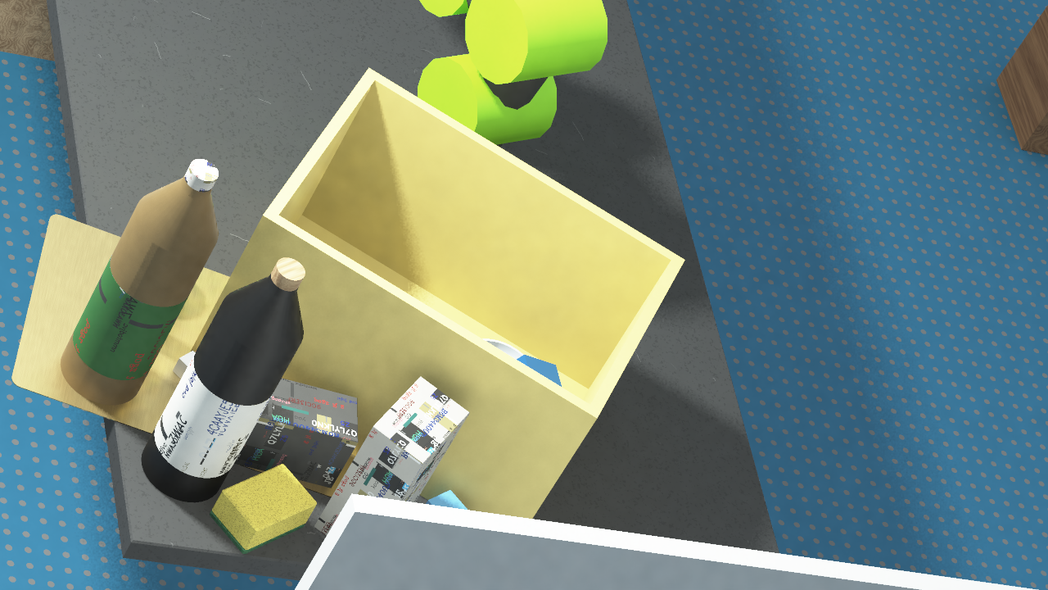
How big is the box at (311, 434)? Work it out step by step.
Physical span ~ 10.7 cm
Edges: (258, 420), (355, 446)
Apparent span = sqrt((355 - 258)**2 + (446 - 420)**2) = 100 px
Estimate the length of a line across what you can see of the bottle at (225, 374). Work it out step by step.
Physical span ~ 8.6 cm
Edges: (193, 357), (269, 398)
Apparent span = sqrt((269 - 193)**2 + (398 - 357)**2) = 86 px
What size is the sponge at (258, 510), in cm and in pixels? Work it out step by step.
Physical span ~ 9.8 cm
Edges: (220, 528), (305, 489)
Apparent span = sqrt((305 - 220)**2 + (528 - 489)**2) = 94 px
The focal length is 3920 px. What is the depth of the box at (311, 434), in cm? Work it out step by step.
Depth = focal length * physical span / apparent span = 3920 * 10.7 / 100 = 419.4 cm
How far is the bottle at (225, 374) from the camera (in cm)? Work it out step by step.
Depth = focal length * physical span / apparent span = 3920 * 8.6 / 86 = 392.0 cm
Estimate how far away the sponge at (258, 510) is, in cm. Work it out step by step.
Depth = focal length * physical span / apparent span = 3920 * 9.8 / 94 = 408.7 cm
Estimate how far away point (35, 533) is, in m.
5.16
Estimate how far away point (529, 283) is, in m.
4.31
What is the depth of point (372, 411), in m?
4.11
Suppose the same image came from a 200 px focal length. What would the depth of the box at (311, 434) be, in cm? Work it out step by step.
Depth = focal length * physical span / apparent span = 200 * 10.7 / 100 = 21.4 cm
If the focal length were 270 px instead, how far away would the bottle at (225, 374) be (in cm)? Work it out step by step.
Depth = focal length * physical span / apparent span = 270 * 8.6 / 86 = 27.0 cm
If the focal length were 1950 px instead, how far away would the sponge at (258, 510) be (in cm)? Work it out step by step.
Depth = focal length * physical span / apparent span = 1950 * 9.8 / 94 = 203.3 cm
